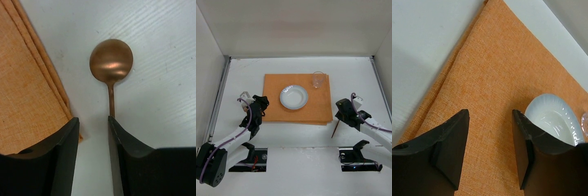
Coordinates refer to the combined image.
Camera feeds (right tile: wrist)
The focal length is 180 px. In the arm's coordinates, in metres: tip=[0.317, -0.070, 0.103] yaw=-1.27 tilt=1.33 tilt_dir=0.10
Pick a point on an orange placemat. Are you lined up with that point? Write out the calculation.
Orange placemat: at (503, 62)
Spot straight below the gripper: (445, 129)
Error right in the picture ≈ 0.085 m
Error up in the picture ≈ 0.119 m
Picture right, in the arm's axes = (cos(yaw), sin(yaw)) = (cos(-1.27), sin(-1.27)) = (0.296, -0.955)
Picture up, in the arm's axes = (-sin(yaw), cos(yaw)) = (0.955, 0.296)
Move = error right × picture right + error up × picture up = 0.085 × (0.296, -0.955) + 0.119 × (0.955, 0.296) = (0.139, -0.046) m
New position = tip + move = (0.317, -0.070) + (0.139, -0.046) = (0.456, -0.116) m
Distance to move = √(0.139² + (-0.046)²) = 0.146 m
Lined up (within 0.02 m)? 0.146 ≥ 0.02, so no
